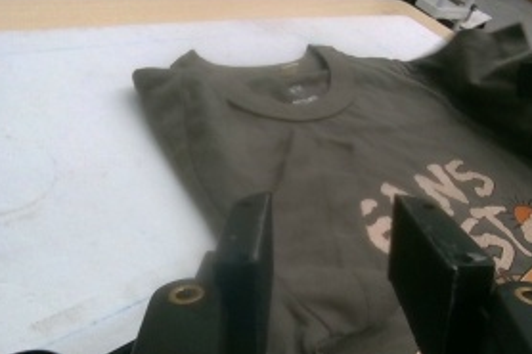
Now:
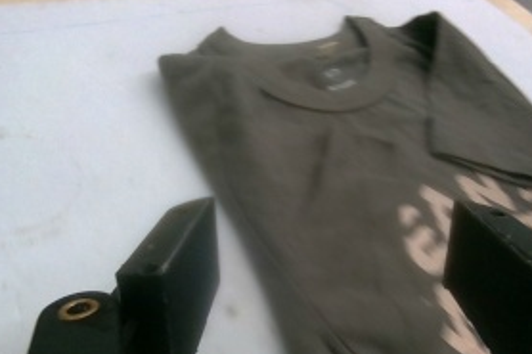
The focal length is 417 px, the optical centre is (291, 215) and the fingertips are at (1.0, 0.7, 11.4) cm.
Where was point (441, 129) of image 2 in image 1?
[397, 135]
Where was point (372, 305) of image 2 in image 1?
[332, 277]
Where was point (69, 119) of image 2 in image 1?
[48, 123]
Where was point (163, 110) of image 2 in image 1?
[137, 117]
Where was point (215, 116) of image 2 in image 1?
[184, 117]
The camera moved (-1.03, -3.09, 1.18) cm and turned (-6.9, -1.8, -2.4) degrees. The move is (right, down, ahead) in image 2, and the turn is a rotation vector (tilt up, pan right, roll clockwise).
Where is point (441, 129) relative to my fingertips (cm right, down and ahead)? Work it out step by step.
Same point in image 1: (397, 135)
Lens distortion: small
Corrected for the turn = (397, 135) rotated by (6.9, 1.8, 2.4) degrees = (419, 86)
Disparity in y = 86 - 129 = -43 px
Pixels from centre = 86 - 215 = -129 px
Depth = (focal length * move down - pixels from centre * move ahead) / disparity = (417 * (-3.09) - (-129) * 1.18) / (-43) = (-1288.53 - (-152.22)) / (-43) = -1136.31 / (-43) = 26.4 cm
Right of the camera = (x - centre x) * depth / focal length = (441 - 291) * 26.4 / 417 = 9.5 cm
Down from the camera = (y - centre y) * depth / focal length = (129 - 215) * 26.4 / 417 = -5.4 cm
Offset = (right, down, depth) - fingertips = (9.5, -5.4, 26.4) - (1.0, 0.7, 11.4) = (8.5, -6.1, 15.0) cm
Is that point where the fingertips would close? no
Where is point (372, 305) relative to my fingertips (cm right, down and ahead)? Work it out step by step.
Same point in image 1: (332, 277)
Lens distortion: small
Corrected for the turn = (332, 277) rotated by (6.9, 1.8, 2.4) degrees = (343, 228)
Disparity in y = 228 - 305 = -77 px
Pixels from centre = 228 - 215 = 13 px
Depth = (focal length * move down - pixels from centre * move ahead) / disparity = (417 * (-3.09) - 13 * 1.18) / (-77) = (-1288.53 - 15.34) / (-77) = -1303.87 / (-77) = 16.9 cm
Right of the camera = (x - centre x) * depth / focal length = (372 - 291) * 16.9 / 417 = 3.3 cm
Down from the camera = (y - centre y) * depth / focal length = (305 - 215) * 16.9 / 417 = 3.6 cm
Offset = (right, down, depth) - fingertips = (3.3, 3.6, 16.9) - (1.0, 0.7, 11.4) = (2.3, 2.9, 5.5) cm
Is that point where the fingertips would close? no
